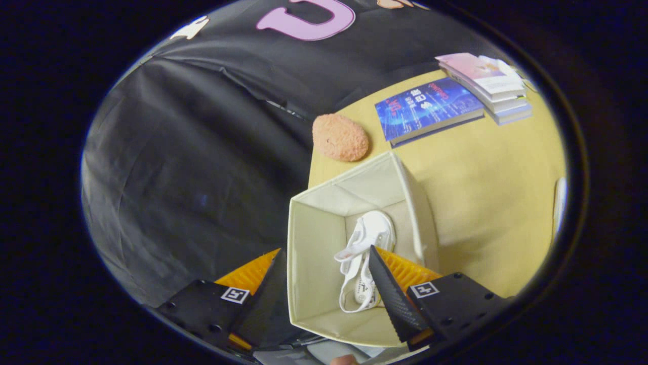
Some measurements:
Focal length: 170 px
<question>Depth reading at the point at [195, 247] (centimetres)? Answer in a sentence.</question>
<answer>Relative to the camera, the point at [195, 247] sits at a depth of 36.8 cm.</answer>
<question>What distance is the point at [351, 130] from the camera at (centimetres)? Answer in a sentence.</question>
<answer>The point at [351, 130] sits 40.7 cm from the camera.</answer>
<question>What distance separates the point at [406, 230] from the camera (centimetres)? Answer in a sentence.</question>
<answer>The distance from the camera to the point at [406, 230] is 27.9 cm.</answer>
